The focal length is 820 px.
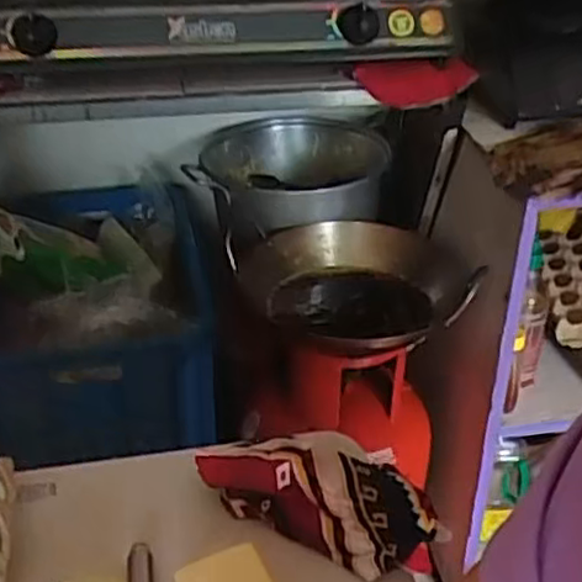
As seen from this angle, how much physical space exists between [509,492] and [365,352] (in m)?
0.464

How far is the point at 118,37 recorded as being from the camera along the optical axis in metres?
1.016

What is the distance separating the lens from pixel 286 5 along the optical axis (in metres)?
1.045

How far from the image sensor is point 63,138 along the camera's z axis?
138.7 cm

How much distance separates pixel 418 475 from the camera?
1333 mm

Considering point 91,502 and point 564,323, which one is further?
point 564,323

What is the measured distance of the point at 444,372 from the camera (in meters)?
1.290

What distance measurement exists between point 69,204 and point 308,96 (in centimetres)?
66.2

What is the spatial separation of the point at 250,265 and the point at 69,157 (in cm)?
47.2

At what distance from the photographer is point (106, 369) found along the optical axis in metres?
1.114

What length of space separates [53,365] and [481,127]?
67.8cm

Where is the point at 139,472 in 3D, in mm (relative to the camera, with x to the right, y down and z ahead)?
(-122, 147, 663)

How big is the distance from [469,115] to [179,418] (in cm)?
60.8

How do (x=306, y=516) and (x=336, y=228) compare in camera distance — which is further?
(x=336, y=228)

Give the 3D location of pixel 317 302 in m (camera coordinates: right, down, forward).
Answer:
(0.039, 0.017, 1.194)

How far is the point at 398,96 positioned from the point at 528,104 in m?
0.290

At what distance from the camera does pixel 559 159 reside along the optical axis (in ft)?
3.423

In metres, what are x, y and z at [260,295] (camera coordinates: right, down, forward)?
(-0.044, 0.006, 1.193)

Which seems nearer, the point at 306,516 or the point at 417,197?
the point at 306,516

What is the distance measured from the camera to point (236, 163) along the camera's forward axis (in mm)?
1522

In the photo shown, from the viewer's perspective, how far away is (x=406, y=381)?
1.289 meters

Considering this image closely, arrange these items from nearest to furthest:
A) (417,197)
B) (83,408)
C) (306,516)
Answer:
(306,516)
(83,408)
(417,197)

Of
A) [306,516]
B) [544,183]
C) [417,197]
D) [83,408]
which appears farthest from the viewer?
[417,197]
